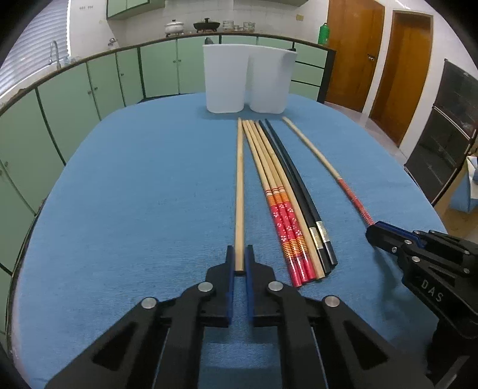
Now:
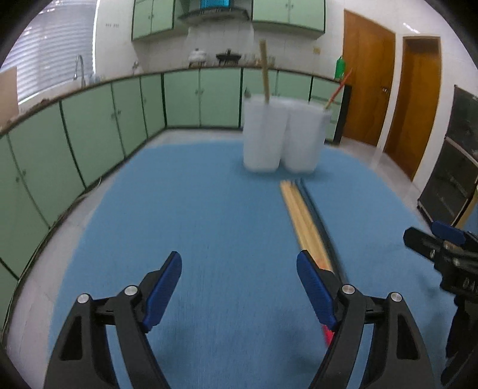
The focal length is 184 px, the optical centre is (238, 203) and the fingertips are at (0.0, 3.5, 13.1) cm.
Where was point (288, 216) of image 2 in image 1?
[248, 147]
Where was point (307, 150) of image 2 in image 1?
[271, 90]
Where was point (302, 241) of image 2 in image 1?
[261, 169]
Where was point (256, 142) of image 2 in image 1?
[216, 84]
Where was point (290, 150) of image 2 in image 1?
[254, 91]
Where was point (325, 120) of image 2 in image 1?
[289, 60]
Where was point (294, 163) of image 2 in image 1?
[258, 104]
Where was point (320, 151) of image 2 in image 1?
[289, 95]
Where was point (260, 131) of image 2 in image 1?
[220, 73]
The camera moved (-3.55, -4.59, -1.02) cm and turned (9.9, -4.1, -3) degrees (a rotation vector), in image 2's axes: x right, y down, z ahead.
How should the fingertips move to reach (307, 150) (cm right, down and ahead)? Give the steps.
Match in image 1: (271, 90)
Lens distortion: large, but it has little effect on this depth
Corrected for the turn = (271, 90) rotated by (-9.9, 4.1, 3) degrees = (286, 131)
Shift in x = 286 - 307 = -21 px
Pixels from centre = 286 - 238 = 48 px
Depth = (focal length * move right - pixels from centre * move ahead) / shift = (184 * (-3.55) - 48 * (-1.02)) / (-21) = (-653.2 - (-48.96)) / (-21) = -604.24 / (-21) = 28.8 cm
Right of the camera ≈ 11.6 cm
Down from the camera ≈ -8.9 cm
Offset = (right, down, depth) - fingertips = (11.6, -8.9, 28.8) - (0.0, 3.5, 13.1) = (11.6, -12.4, 15.7) cm
If I closed now, would that point be between the fingertips? no
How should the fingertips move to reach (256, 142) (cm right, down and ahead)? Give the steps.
Match in image 1: (216, 84)
Lens distortion: too large to triangulate
Depth by eye ≈ 28.4 cm
Right of the camera ≈ 2.8 cm
Down from the camera ≈ -9.8 cm
Offset = (right, down, depth) - fingertips = (2.8, -9.8, 28.4) - (0.0, 3.5, 13.1) = (2.8, -13.3, 15.3) cm
If I closed now, would that point be between the fingertips? no
